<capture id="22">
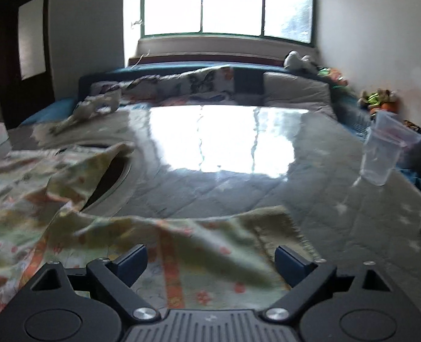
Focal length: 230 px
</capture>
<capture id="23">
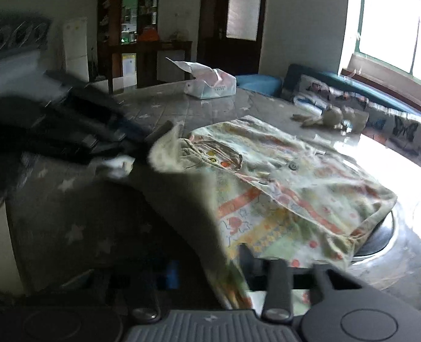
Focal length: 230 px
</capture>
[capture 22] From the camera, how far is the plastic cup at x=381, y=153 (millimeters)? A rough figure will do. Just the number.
255

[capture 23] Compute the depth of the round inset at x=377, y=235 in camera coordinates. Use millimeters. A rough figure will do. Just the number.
215

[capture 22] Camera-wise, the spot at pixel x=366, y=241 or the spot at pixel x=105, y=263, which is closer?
spot at pixel x=105, y=263

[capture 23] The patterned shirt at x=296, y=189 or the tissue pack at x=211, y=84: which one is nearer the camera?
patterned shirt

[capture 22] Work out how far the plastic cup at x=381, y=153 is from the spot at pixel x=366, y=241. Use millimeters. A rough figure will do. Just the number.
152

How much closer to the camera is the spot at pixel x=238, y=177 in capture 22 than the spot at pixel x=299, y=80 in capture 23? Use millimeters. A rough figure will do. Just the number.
1392

